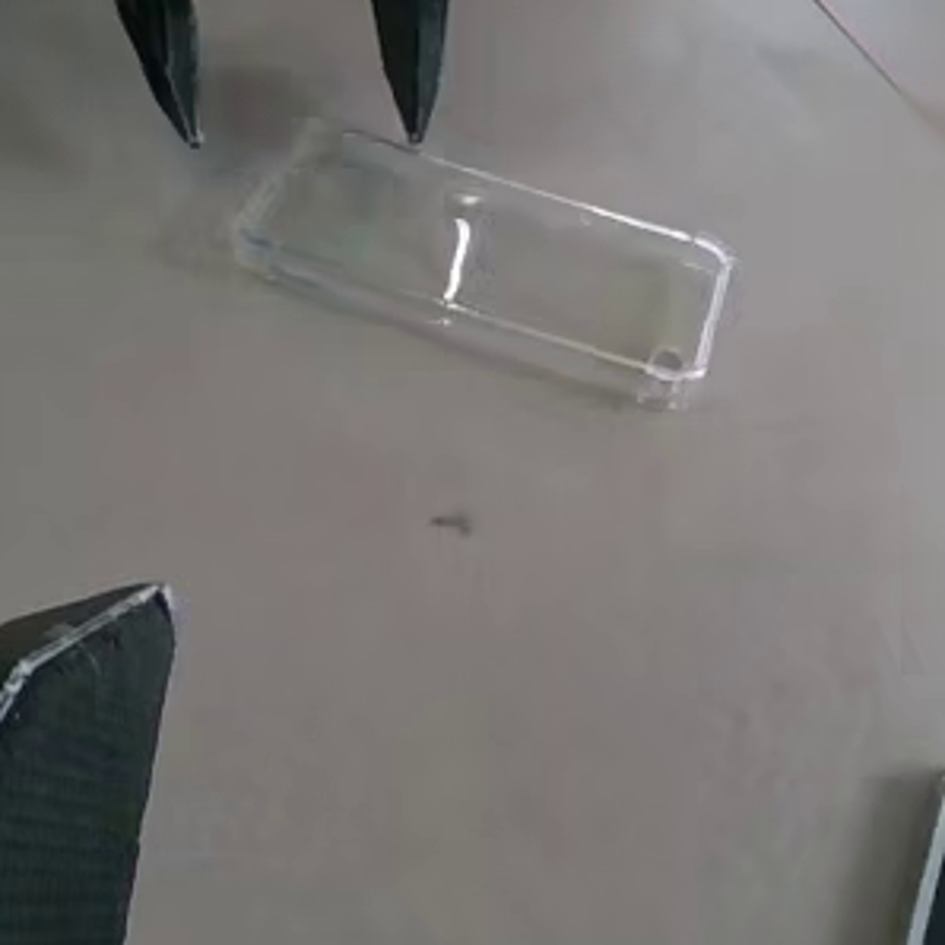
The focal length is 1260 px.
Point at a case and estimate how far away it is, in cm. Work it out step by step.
Pixel: (480, 261)
Edges: (256, 190), (716, 334)
Size in the image = sqrt((716 - 256)^2 + (334 - 190)^2) = 482 px
Real size ≈ 12.6 cm
Distance from the camera = focal length * real size / size in the image = 1260 * 12.6 / 482 = 32.9 cm
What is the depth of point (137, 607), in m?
0.097
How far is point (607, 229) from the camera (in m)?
0.339
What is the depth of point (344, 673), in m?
0.243
